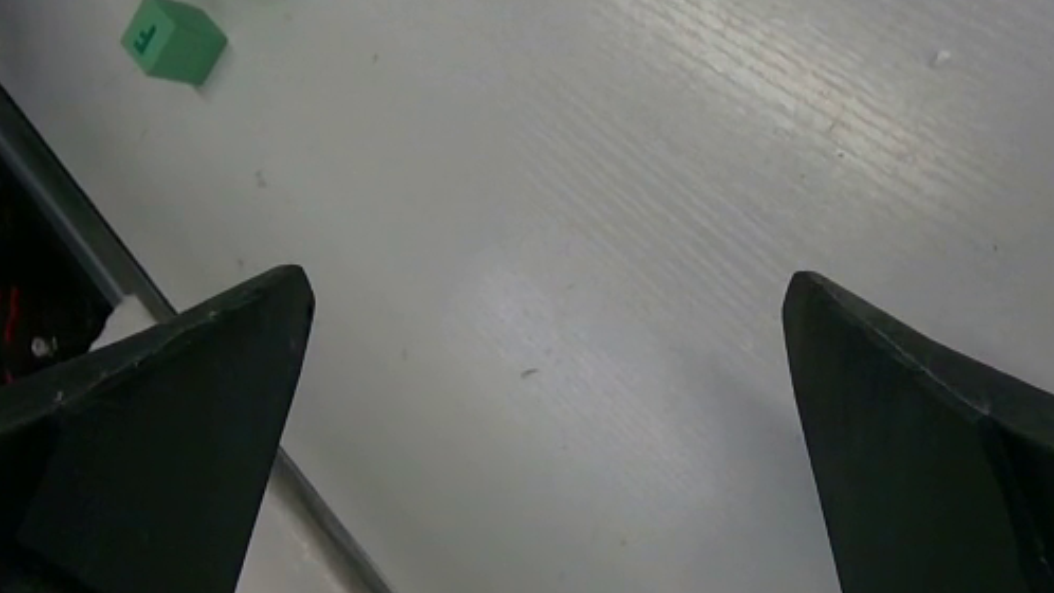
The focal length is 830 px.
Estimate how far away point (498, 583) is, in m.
0.306
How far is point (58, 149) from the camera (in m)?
0.459
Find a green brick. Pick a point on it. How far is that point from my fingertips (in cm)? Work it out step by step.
Where the fingertips would meet: at (542, 289), depth ≈ 14.9 cm
Green brick: at (172, 39), depth ≈ 37.9 cm
Forward = object depth - fingertip depth = 37.9 - 14.9 = 23.0 cm
Right of the fingertips ≈ -17.9 cm
Down from the fingertips ≈ -8.5 cm
Distance = sqrt(forward^2 + right^2 + down^2) = sqrt(23.0^2 + (-17.9)^2 + (-8.5)^2) = 30.4 cm
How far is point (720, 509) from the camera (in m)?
0.270
